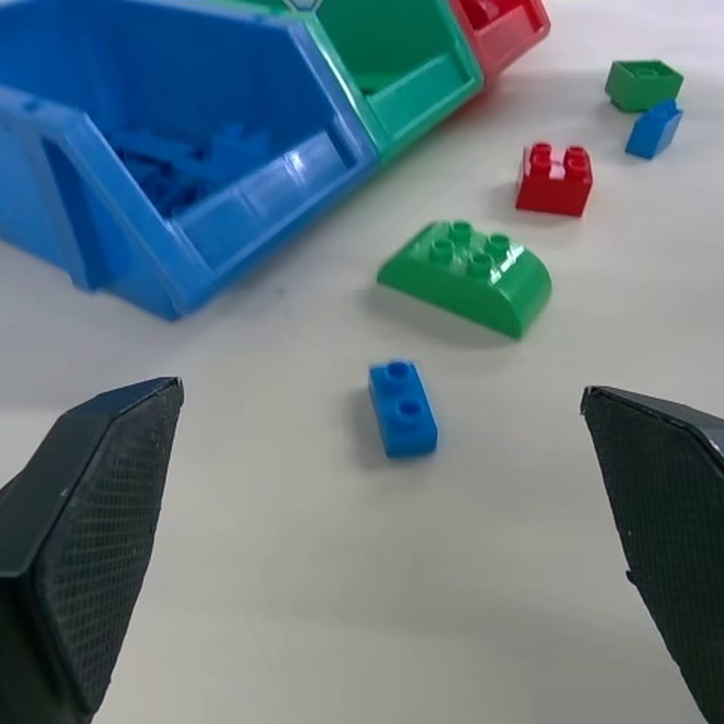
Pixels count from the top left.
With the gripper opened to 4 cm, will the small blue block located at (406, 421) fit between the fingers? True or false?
True
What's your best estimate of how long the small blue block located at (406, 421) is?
My estimate is 3 cm.
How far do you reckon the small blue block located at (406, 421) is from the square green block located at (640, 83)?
About 30 cm apart.
